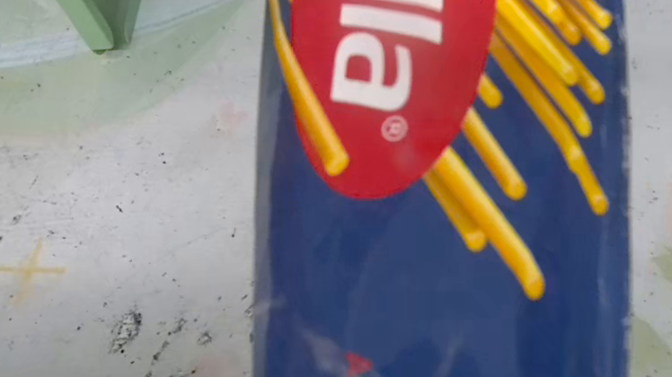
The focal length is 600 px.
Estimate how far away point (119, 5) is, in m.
0.352
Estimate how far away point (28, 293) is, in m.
0.287
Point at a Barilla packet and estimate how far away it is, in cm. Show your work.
Position in the image: (400, 39)
Edge pixels: (260, 161), (625, 173)
Span in the image = √((625 - 260)² + (173 - 161)²) = 365 px
Actual span ≈ 4.6 cm
Distance from the camera = focal length · actual span / span in the image = 600 · 4.6 / 365 = 7.6 cm
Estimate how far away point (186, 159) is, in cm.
32.2
